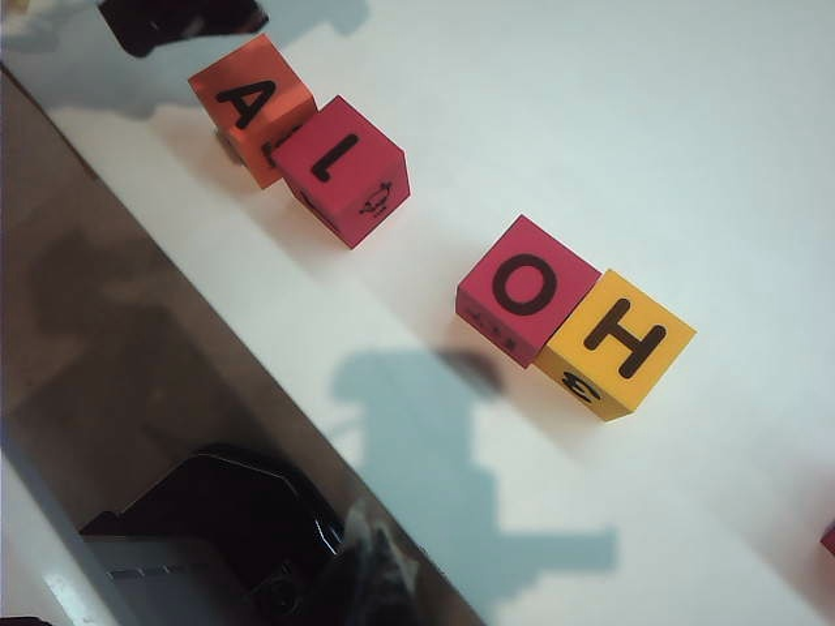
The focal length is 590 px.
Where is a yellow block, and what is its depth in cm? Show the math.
Location: (613, 348)
Endpoints: (575, 395), (651, 300)
Size in pixels = sqrt((651 - 575)^2 + (395 - 300)^2) = 122 px
True size: about 6.2 cm
Distance = focal length * true size / size in pixels = 590 * 6.2 / 122 = 30.0 cm
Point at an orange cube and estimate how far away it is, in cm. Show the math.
Location: (253, 97)
Endpoints: (224, 135), (299, 81)
Size in pixels = sqrt((299 - 224)^2 + (135 - 81)^2) = 92 px
True size: about 5.0 cm
Distance = focal length * true size / size in pixels = 590 * 5.0 / 92 = 32.1 cm
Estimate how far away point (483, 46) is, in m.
0.385
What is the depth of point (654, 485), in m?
0.308
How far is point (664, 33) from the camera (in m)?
0.382
